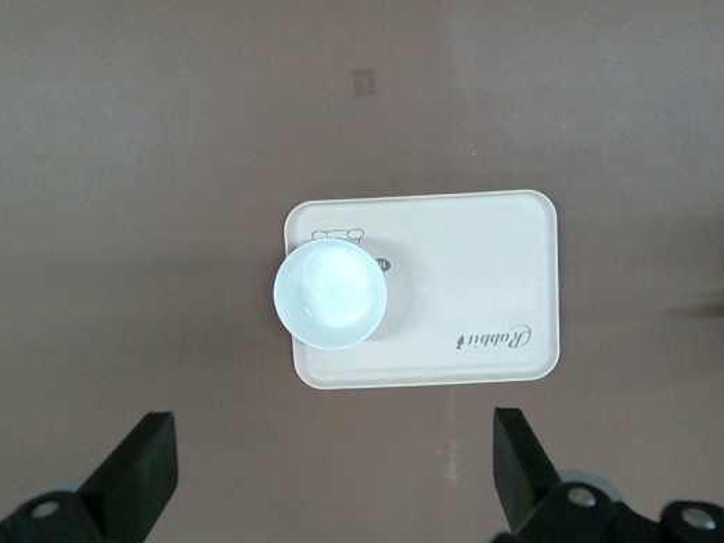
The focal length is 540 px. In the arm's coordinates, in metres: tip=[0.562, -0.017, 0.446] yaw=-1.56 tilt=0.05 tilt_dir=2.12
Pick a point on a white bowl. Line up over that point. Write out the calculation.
White bowl: pixel (331, 297)
Where the gripper would land: (380, 225)
Error right in the picture ~ -0.056 m
Error up in the picture ~ -0.078 m
Picture right, in the arm's axes = (cos(yaw), sin(yaw)) = (cos(-1.56), sin(-1.56)) = (0.011, -1.000)
Picture up, in the arm's axes = (-sin(yaw), cos(yaw)) = (1.000, 0.011)
Move = error right * picture right + error up * picture up = -0.056 * (0.011, -1.000) + (-0.078) * (1.000, 0.011) = (-0.079, 0.055) m
New position = tip + move = (0.562, -0.017) + (-0.079, 0.055) = (0.483, 0.038) m
Distance to move = sqrt((-0.079)**2 + 0.055**2) = 0.096 m
Lined up before moving (within 0.02 m)? 0.096 >= 0.02, so no
